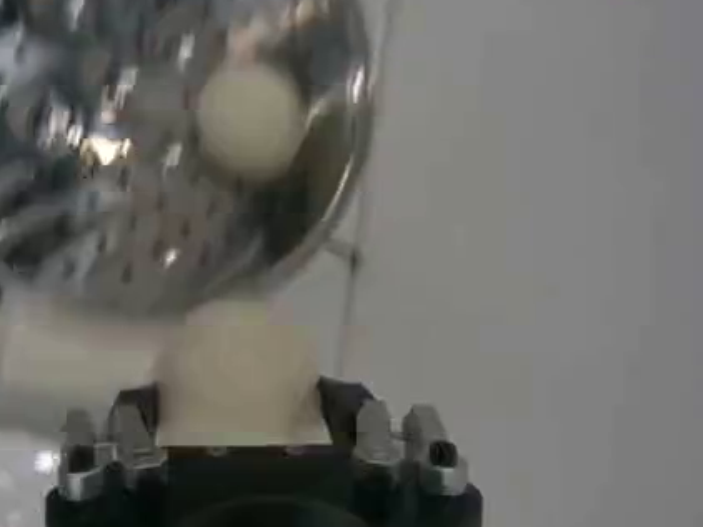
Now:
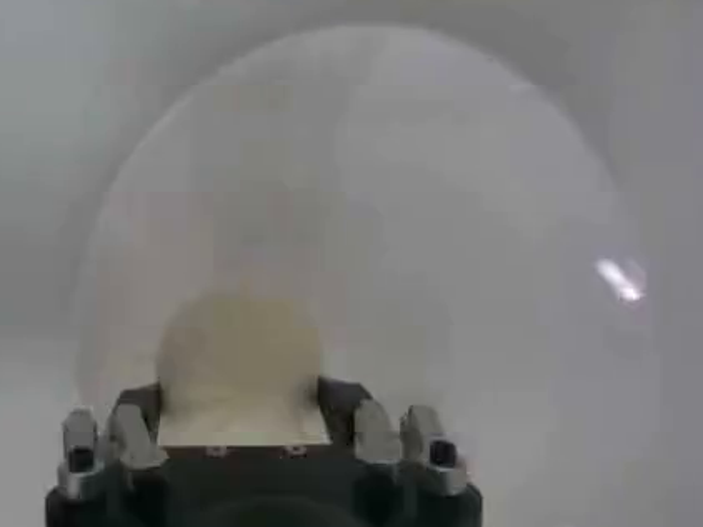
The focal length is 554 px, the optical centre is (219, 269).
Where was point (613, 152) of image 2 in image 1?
hidden
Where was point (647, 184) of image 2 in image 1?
hidden
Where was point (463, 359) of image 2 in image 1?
out of view
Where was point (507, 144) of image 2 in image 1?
hidden
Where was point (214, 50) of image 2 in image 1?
out of view
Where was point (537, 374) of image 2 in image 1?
out of view
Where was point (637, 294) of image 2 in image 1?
out of view
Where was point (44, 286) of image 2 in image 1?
out of view
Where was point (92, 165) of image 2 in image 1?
out of view
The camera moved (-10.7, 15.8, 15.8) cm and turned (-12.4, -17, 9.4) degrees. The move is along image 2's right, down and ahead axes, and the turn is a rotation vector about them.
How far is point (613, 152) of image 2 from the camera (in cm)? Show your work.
Match in image 1: hidden, so can't triangulate
Depth by eye ≈ 34.9 cm
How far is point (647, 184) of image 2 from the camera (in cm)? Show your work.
Match in image 1: hidden, so can't triangulate
Depth by eye ≈ 35.5 cm
